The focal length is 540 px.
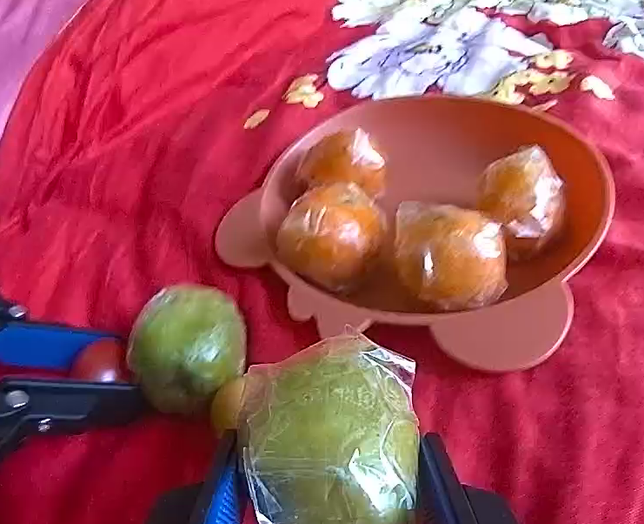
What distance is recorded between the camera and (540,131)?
0.224 m

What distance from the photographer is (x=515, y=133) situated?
0.765 ft

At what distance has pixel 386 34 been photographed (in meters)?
0.389

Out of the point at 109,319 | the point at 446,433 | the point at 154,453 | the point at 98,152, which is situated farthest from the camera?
the point at 98,152

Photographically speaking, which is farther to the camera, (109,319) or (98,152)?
(98,152)

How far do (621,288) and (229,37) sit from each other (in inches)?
14.01

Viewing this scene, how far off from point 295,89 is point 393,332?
0.654ft

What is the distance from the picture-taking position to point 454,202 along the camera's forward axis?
0.756 feet

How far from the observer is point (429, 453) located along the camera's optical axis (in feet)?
0.334

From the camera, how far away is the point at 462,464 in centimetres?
14.2

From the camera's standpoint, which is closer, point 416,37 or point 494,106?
point 494,106

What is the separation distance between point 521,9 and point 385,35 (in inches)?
4.79

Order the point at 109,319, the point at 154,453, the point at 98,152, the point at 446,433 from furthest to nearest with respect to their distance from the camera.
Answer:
1. the point at 98,152
2. the point at 109,319
3. the point at 154,453
4. the point at 446,433

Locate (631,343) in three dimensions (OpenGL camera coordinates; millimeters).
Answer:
(99, -24, -149)

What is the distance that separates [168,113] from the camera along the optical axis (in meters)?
0.385

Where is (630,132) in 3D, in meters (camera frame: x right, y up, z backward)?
(0.151, 0.067, -0.228)

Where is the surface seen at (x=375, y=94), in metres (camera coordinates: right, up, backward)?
(0.032, 0.101, -0.308)

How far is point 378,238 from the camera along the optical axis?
8.05 inches

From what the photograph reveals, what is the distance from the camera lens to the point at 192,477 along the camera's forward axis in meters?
0.163

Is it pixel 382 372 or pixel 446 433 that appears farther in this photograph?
pixel 446 433

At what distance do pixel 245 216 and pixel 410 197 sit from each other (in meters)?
0.075

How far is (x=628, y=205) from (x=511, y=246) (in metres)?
0.066

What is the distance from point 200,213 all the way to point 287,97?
0.105 metres
